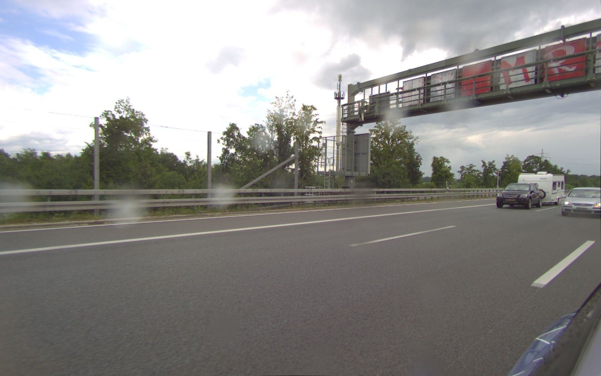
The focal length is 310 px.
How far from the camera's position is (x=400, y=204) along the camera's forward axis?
22.1 metres

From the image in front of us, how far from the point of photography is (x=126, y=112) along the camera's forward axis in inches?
1260

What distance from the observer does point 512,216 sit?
48.2ft

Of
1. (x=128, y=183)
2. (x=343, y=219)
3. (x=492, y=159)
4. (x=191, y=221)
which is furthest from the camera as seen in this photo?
(x=492, y=159)

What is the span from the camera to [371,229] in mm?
10064

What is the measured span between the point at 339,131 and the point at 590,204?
585 inches

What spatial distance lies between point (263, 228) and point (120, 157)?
23.0m

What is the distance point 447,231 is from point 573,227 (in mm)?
5115

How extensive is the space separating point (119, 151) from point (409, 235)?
2986cm

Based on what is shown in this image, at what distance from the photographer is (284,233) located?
9310 mm

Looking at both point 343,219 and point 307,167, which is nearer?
point 343,219

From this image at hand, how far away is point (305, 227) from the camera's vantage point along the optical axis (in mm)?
10487

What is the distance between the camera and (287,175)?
3199cm

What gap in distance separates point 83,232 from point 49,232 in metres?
0.85

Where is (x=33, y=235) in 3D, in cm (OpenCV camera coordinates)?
(-715, 133, 843)

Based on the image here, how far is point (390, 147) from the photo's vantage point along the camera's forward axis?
49.4 meters

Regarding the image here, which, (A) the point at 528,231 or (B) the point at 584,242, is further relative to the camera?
(A) the point at 528,231

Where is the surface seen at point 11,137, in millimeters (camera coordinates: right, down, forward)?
(-10428, -1665, 11357)

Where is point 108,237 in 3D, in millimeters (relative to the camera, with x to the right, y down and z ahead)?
(-5001, 1344, 8270)

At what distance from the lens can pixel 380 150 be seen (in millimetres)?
49725

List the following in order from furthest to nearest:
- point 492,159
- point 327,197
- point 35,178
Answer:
point 492,159, point 35,178, point 327,197

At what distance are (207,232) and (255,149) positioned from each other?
28926mm

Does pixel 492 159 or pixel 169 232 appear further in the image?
pixel 492 159
